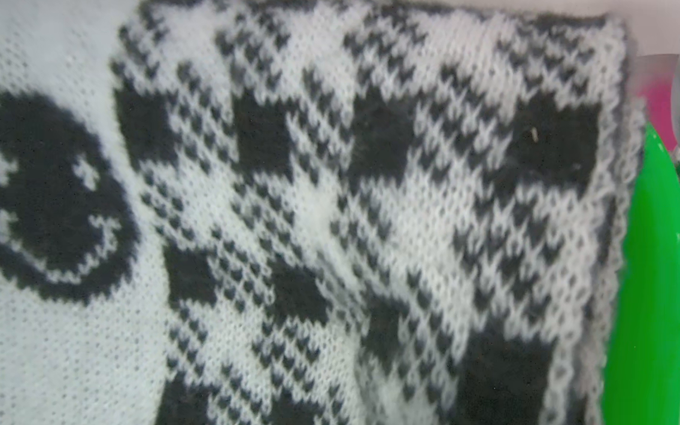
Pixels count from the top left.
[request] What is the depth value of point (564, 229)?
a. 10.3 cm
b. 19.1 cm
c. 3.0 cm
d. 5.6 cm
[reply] d
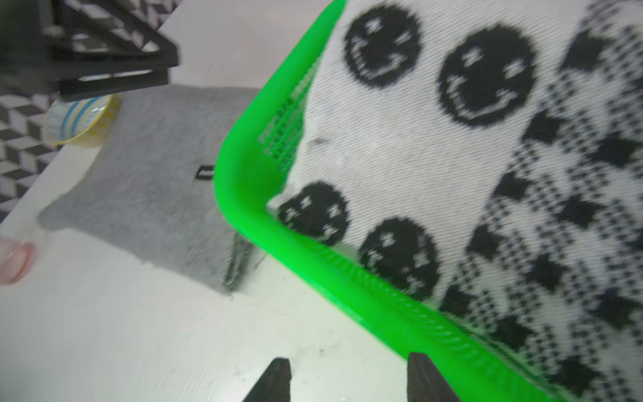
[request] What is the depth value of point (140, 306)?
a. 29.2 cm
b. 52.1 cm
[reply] a
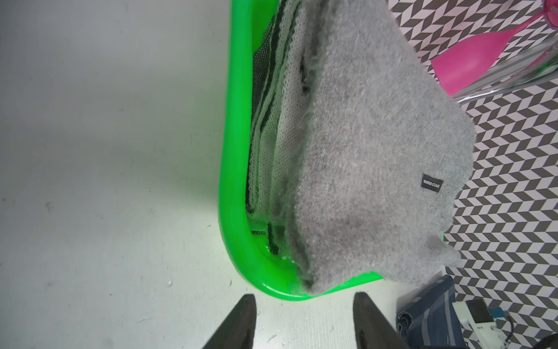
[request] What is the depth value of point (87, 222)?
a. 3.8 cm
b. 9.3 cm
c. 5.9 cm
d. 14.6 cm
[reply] d
